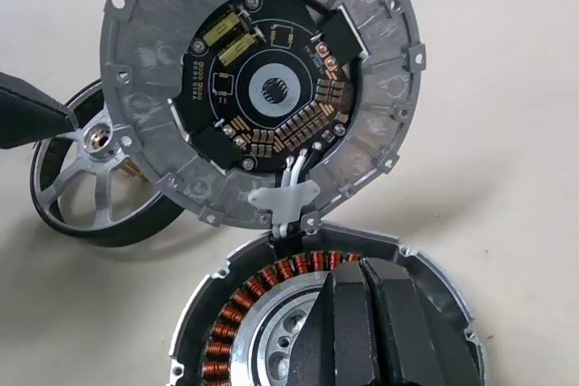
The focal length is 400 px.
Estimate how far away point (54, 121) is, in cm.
13.5
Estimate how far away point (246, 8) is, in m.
0.107
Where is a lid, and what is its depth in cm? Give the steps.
Pixel: (262, 105)
Endpoints: (109, 113), (412, 113)
Apparent size = 412 − 109 = 303 px
Real size ≈ 9.2 cm
Distance = focal length × real size / apparent size = 400 × 9.2 / 303 = 12.1 cm
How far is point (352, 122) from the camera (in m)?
0.130
